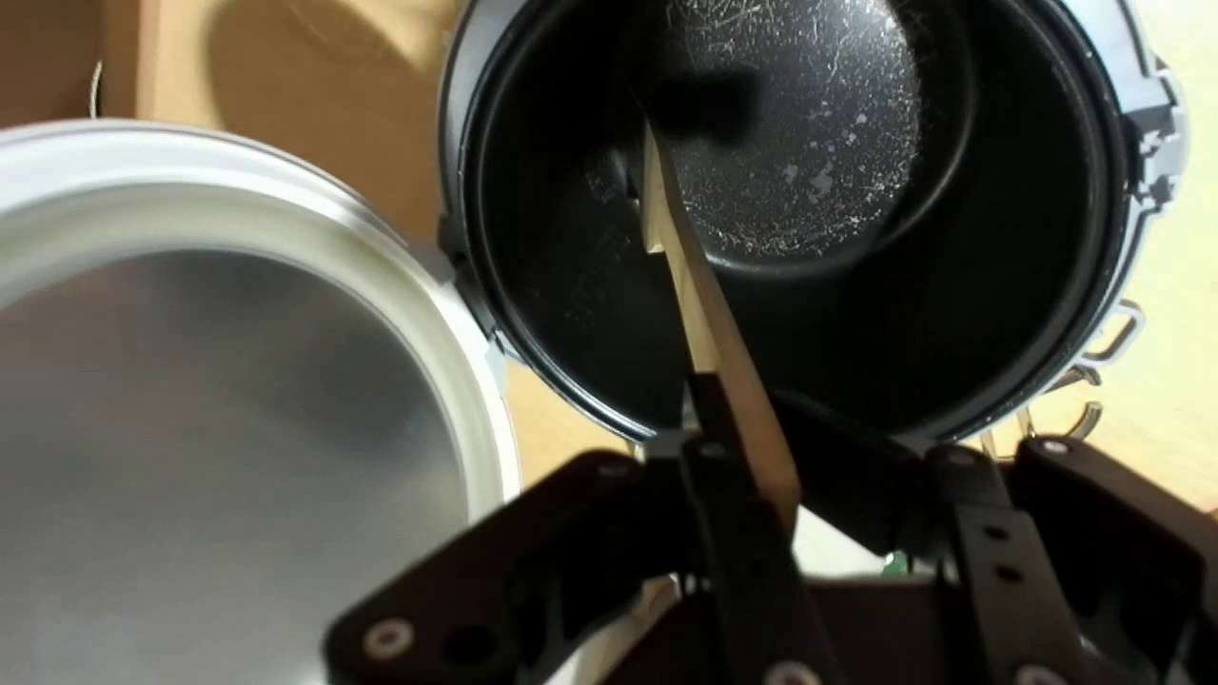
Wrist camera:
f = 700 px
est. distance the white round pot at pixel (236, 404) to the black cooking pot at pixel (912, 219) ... 0.341 m.
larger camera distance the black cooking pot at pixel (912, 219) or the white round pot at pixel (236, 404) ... The black cooking pot.
